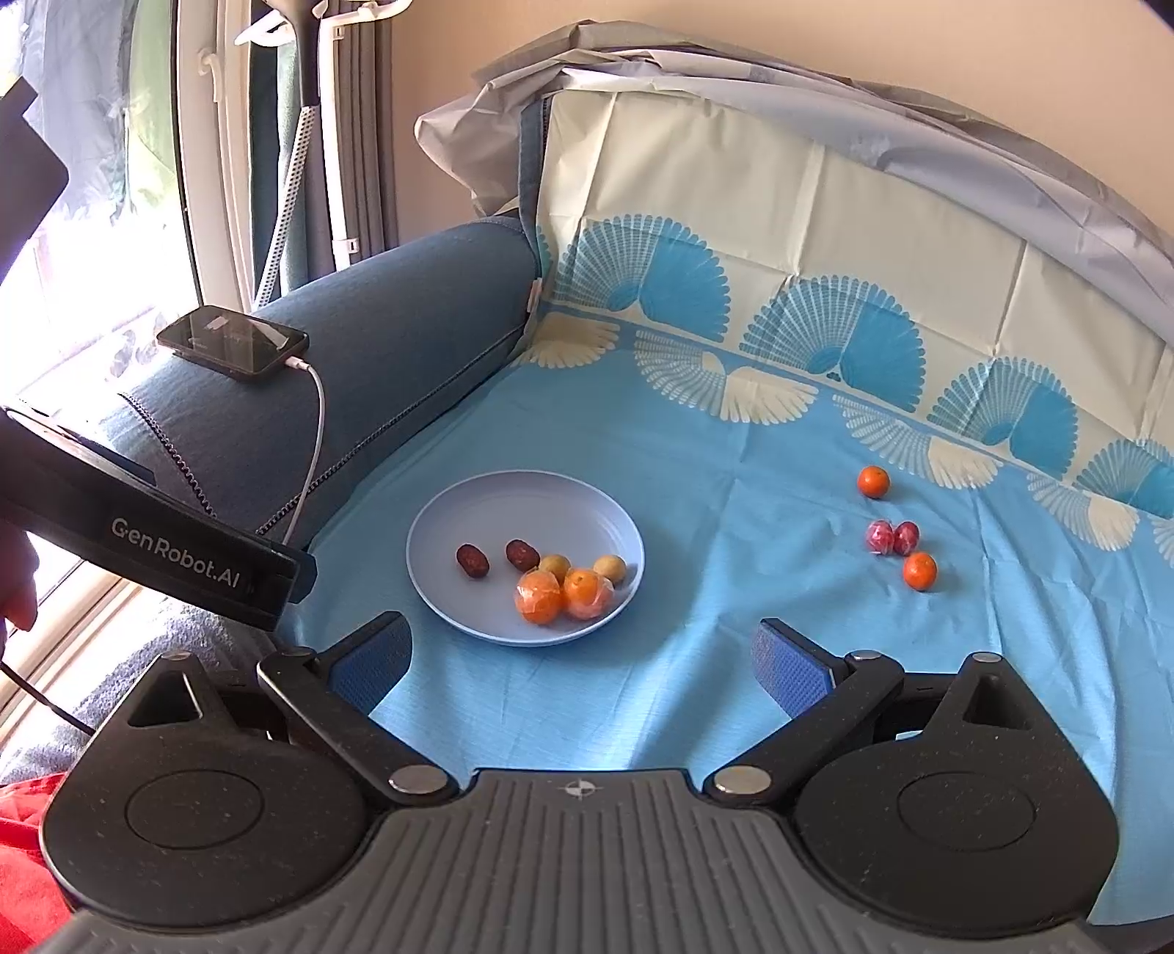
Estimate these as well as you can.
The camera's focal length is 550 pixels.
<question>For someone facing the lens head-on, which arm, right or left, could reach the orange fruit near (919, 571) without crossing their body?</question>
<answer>Left.</answer>
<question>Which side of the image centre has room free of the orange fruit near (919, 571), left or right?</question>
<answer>Left.</answer>
